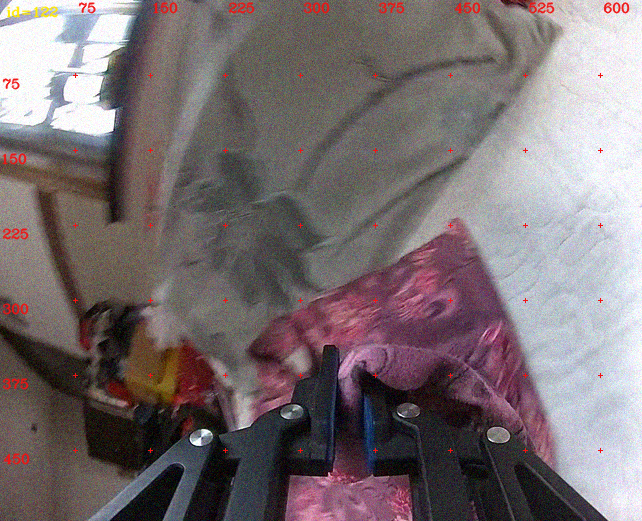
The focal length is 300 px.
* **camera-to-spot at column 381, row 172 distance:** 20.3 cm.
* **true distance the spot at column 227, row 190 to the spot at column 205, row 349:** 27.7 cm.
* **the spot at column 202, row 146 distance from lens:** 22.9 cm.
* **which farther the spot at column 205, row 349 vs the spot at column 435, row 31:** The spot at column 205, row 349.
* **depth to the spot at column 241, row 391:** 42.7 cm.
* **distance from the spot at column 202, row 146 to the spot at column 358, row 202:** 14.4 cm.
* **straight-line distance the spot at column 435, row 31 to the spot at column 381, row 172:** 11.3 cm.
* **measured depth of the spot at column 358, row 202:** 22.0 cm.
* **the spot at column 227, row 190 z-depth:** 24.8 cm.
